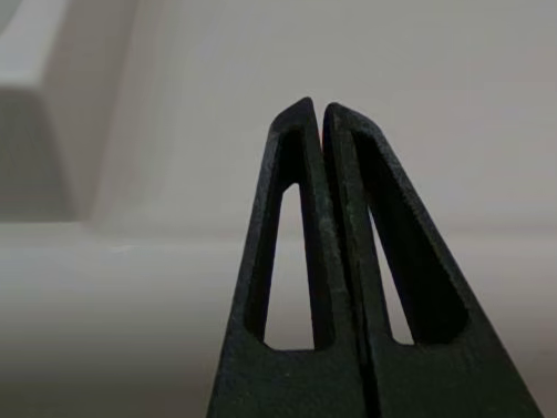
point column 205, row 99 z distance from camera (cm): 26.1
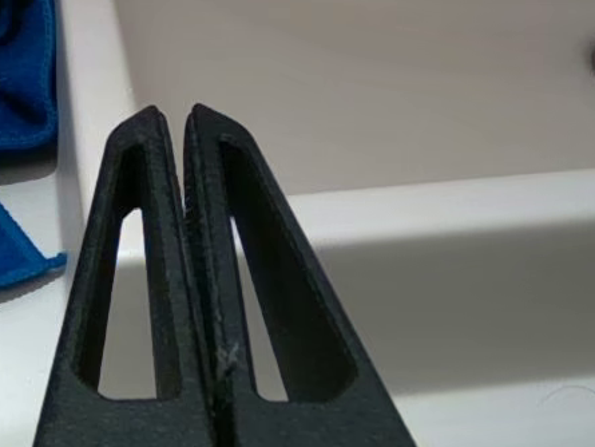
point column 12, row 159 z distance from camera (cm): 26.2
